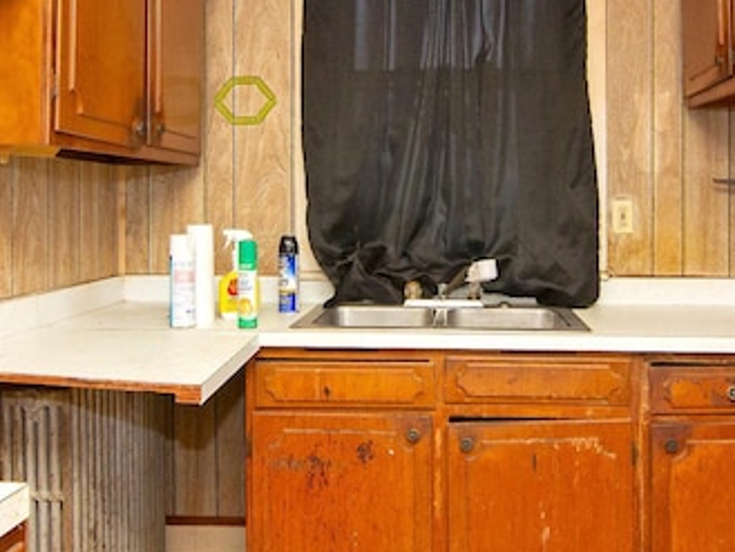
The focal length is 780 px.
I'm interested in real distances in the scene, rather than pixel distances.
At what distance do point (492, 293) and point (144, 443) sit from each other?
3.77 feet

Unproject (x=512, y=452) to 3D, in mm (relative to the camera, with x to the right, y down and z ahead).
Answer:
(371, 446, 2008)

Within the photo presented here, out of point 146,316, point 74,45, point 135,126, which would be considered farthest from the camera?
point 146,316

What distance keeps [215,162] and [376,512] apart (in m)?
1.25

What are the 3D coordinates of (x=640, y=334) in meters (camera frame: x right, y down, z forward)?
(0.70, 0.15, 1.99)

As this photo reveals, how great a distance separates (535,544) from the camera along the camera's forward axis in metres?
2.03

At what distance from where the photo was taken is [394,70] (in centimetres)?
246

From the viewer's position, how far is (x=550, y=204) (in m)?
2.44

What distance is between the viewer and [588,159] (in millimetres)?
2420

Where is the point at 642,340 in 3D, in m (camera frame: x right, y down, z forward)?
(0.69, 0.16, 1.95)

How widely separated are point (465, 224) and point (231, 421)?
102cm

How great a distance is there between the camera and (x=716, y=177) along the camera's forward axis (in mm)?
2477

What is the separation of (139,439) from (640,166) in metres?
1.76

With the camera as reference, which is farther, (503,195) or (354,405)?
(503,195)

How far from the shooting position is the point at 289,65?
8.42 ft

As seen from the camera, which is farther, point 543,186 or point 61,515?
point 543,186

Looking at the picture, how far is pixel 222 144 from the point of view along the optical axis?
2.60m

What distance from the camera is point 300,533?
2.07 meters

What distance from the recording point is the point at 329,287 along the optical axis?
8.57ft

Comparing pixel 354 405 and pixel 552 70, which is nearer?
pixel 354 405

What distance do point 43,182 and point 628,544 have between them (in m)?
1.82

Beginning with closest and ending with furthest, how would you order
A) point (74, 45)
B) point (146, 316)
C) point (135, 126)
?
point (74, 45) < point (135, 126) < point (146, 316)

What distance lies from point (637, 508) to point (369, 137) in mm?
1324
